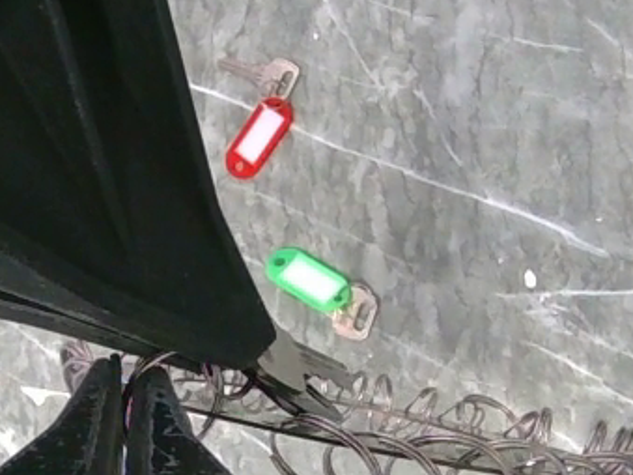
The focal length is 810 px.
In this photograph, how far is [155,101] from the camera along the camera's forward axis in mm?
138

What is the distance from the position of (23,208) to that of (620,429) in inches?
12.34

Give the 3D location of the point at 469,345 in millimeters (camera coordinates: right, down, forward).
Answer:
(69, 51, 393)

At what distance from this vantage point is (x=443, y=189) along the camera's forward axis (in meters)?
0.410

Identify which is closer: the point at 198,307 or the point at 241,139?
the point at 198,307

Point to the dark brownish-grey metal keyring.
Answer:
(428, 468)

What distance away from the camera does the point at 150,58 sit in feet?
0.443

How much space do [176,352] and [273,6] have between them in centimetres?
35.8

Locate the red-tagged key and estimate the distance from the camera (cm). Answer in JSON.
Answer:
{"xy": [260, 137], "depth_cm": 45.0}

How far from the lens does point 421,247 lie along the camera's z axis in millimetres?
409

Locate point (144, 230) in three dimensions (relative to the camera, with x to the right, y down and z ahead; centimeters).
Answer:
(-2.9, -0.1, 13.2)

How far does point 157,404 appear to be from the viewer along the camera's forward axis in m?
0.116

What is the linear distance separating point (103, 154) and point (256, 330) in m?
0.046

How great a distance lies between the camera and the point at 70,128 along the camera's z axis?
4.74 inches

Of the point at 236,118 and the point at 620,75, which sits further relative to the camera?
the point at 236,118

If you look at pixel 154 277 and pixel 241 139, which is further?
pixel 241 139

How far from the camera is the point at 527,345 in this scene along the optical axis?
0.383 meters

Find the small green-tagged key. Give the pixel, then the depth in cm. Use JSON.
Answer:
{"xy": [309, 281], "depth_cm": 42.0}

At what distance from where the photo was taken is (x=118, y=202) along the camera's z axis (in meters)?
0.128

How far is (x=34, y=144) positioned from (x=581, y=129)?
0.318 meters
